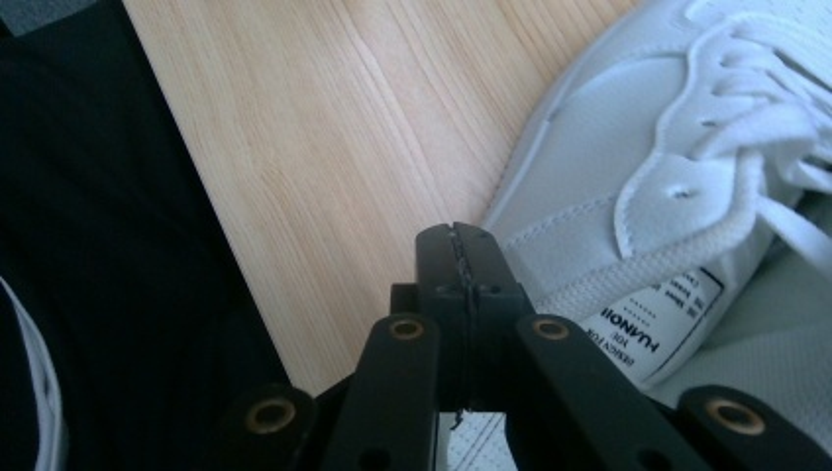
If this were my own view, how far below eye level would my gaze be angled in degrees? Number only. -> 79
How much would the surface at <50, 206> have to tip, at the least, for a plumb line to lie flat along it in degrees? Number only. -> 72
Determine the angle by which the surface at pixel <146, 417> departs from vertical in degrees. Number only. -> 51
